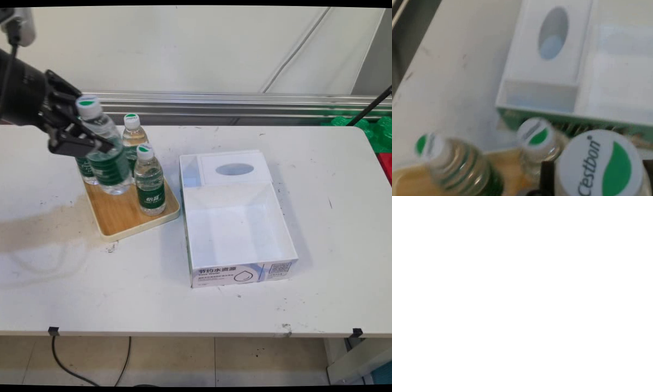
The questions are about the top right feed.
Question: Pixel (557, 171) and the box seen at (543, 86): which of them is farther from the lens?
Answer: The box seen at (543, 86), it's more distant.

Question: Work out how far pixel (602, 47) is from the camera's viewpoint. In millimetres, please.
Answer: It's about 567 millimetres away.

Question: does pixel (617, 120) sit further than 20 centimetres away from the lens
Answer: Yes

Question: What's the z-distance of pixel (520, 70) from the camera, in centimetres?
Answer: Maybe 49.3 centimetres.

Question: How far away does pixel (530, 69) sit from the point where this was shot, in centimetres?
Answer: I'd say 49.0 centimetres.

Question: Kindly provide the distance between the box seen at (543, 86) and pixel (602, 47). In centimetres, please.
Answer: That's roughly 14.3 centimetres.

